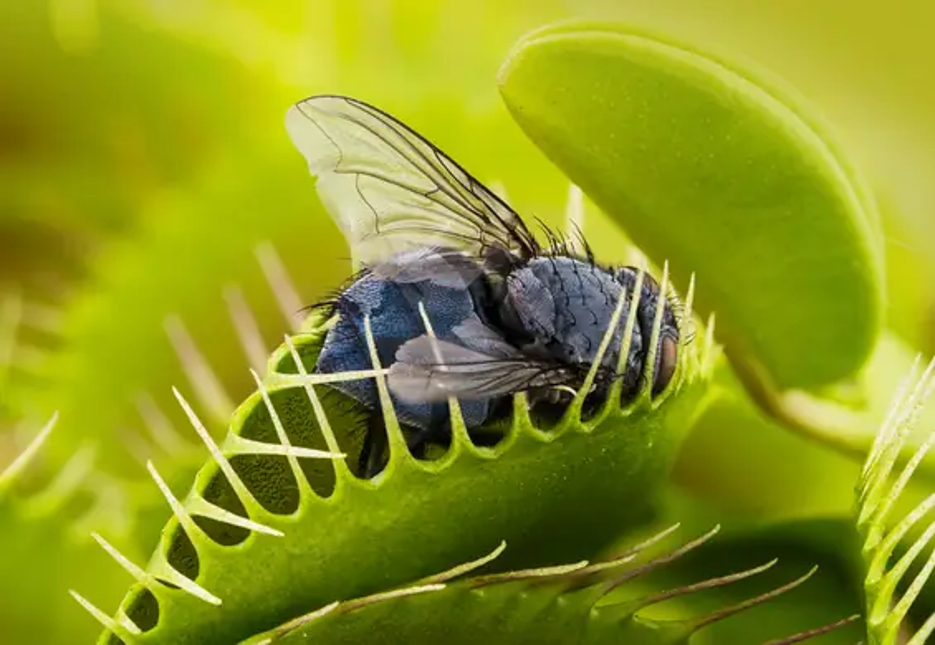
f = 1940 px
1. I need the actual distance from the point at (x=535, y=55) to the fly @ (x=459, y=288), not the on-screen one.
about 0.008 m
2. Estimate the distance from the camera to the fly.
about 0.059 m
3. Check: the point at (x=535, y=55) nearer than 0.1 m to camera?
yes
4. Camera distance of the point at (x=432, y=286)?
about 0.059 m
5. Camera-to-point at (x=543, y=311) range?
about 0.059 m
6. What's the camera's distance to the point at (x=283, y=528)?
about 0.051 m
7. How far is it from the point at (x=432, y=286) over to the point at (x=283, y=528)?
about 0.011 m
